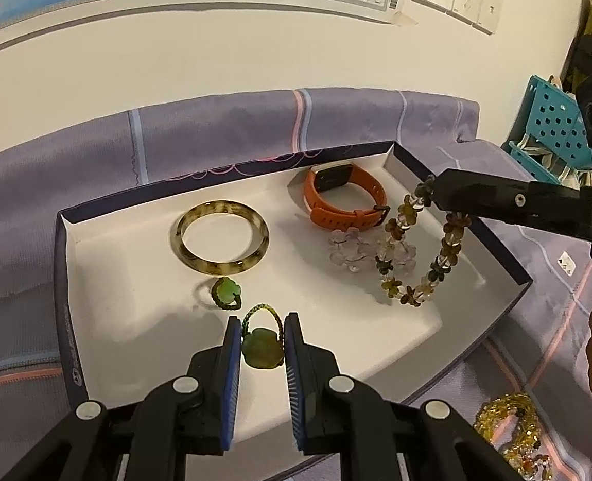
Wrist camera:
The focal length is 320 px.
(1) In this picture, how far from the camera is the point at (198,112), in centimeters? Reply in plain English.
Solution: Relative to the camera, the point at (198,112) sits at a depth of 26.3 centimeters.
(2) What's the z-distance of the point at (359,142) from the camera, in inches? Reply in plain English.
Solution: The camera is separated from the point at (359,142) by 15.1 inches.
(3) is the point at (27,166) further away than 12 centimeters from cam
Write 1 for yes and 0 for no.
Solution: 1
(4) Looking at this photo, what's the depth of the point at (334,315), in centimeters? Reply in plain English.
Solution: The distance from the camera to the point at (334,315) is 18.6 centimeters.
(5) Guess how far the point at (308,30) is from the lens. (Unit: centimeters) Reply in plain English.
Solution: Measured from the camera, the point at (308,30) is 27.3 centimeters away.
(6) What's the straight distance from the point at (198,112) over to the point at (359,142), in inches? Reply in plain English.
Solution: As the crow flies, the point at (198,112) to the point at (359,142) is 8.1 inches.
